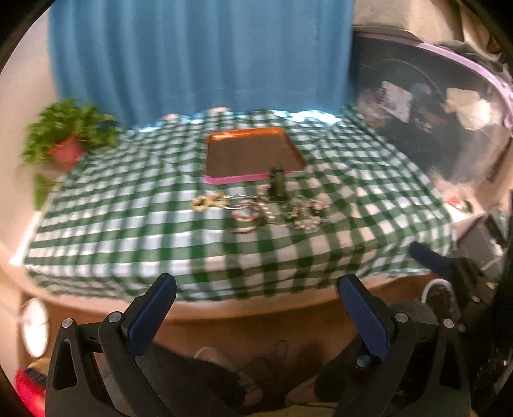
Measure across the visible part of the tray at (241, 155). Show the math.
Real size ≈ 25.2 cm
Edges: (206, 159), (297, 149)
Size in pixels = sqrt((297 - 206)^2 + (159 - 149)^2) = 92 px
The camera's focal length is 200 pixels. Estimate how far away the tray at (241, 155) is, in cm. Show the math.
Distance = focal length * real size / size in pixels = 200 * 25.2 / 92 = 54.8 cm
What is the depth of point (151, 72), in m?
0.512
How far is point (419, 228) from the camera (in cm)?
34.3
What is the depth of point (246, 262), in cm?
30.5
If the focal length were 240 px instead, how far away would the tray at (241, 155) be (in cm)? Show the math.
Distance = focal length * real size / size in pixels = 240 * 25.2 / 92 = 65.7 cm
